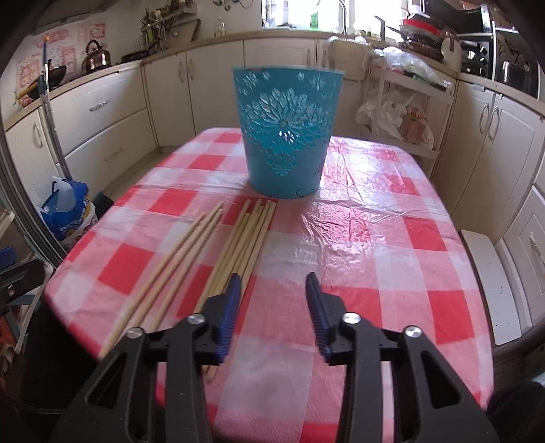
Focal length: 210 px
The nearer to the camera, of the surface at (100, 185) and the red-and-white checked table near (374, 239), is the red-and-white checked table near (374, 239).
The direct distance between the red-and-white checked table near (374, 239) and the surface at (100, 185) works out to 1398 mm.
Of the two, the teal perforated basket near (285, 136) and the white shelf cart near (410, 83), the farther is the white shelf cart.
Between the white shelf cart near (410, 83) and the teal perforated basket near (285, 136), the distance is 734 mm.
